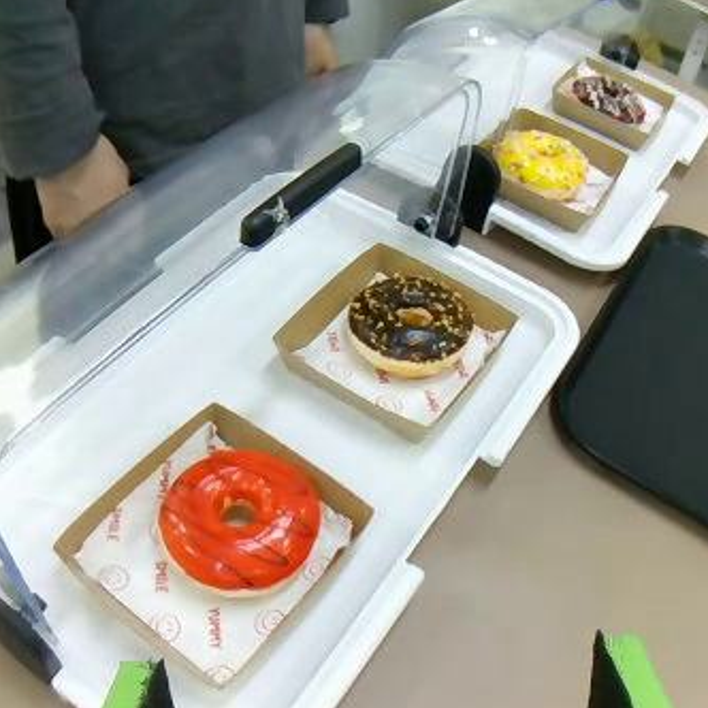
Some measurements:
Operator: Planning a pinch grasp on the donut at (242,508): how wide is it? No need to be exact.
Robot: 89 mm.
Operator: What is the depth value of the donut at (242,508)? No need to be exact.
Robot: 450 mm.
